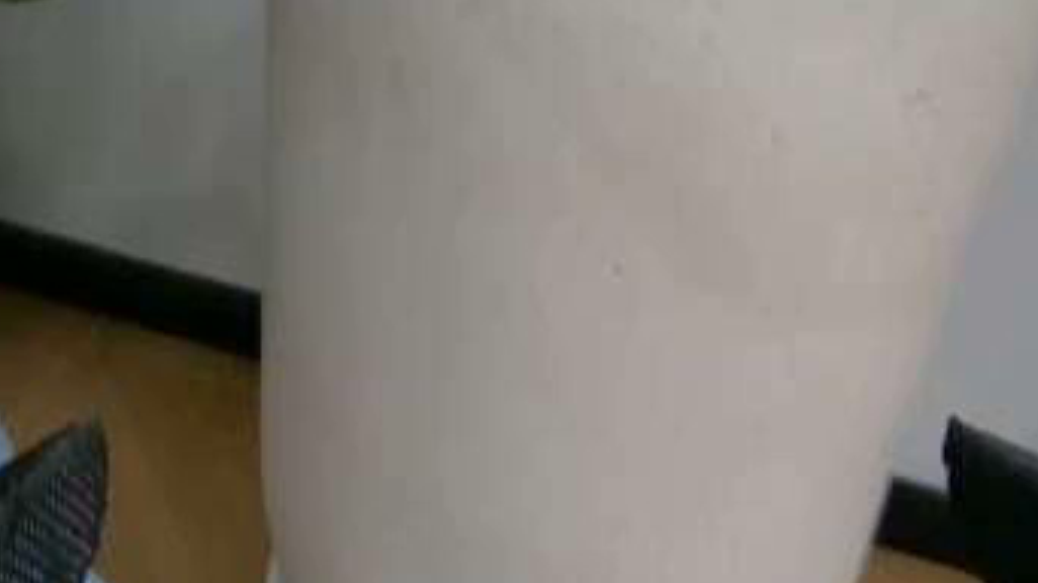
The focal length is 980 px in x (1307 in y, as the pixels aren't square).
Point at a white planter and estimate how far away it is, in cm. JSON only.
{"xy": [635, 141], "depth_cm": 38.6}
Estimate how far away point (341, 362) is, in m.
0.50
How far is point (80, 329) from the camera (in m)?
1.13
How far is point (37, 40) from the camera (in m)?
1.04
